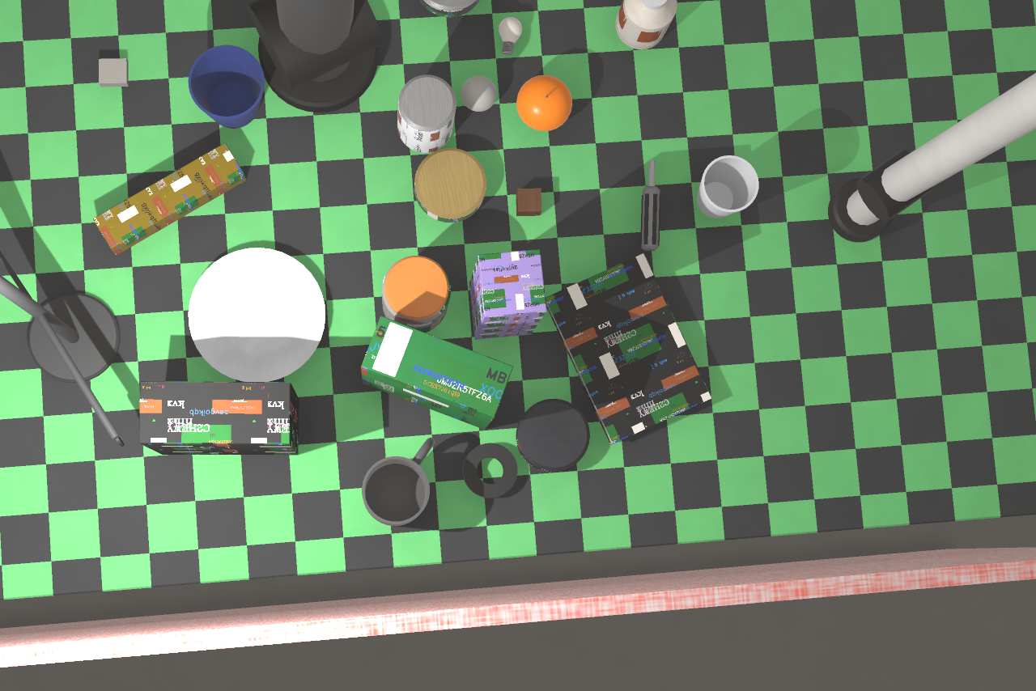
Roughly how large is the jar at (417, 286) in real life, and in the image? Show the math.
True span ≈ 7.8 cm
Opposite edges: (404, 323), (428, 258)
Span in pixels = sqrt((428 - 404)^2 + (323 - 258)^2) = 69 px
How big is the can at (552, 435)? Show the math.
True span ≈ 8.6 cm
Opposite edges: (515, 435), (589, 435)
Span in pixels = 589 - 515 = 74 px
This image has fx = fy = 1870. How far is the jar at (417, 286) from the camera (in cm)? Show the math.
Depth = focal length * true span / span in pixels = 1870 * 7.8 / 69 = 211.4 cm
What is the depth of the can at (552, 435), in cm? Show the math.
Depth = focal length * true span / span in pixels = 1870 * 8.6 / 74 = 217.3 cm
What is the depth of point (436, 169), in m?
2.20
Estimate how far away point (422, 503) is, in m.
2.19
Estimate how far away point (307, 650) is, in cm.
287.4
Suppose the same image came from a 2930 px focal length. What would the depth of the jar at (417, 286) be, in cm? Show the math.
Depth = focal length * true span / span in pixels = 2930 * 7.8 / 69 = 331.2 cm
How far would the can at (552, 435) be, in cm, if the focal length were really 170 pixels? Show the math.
Depth = focal length * true span / span in pixels = 170 * 8.6 / 74 = 19.8 cm
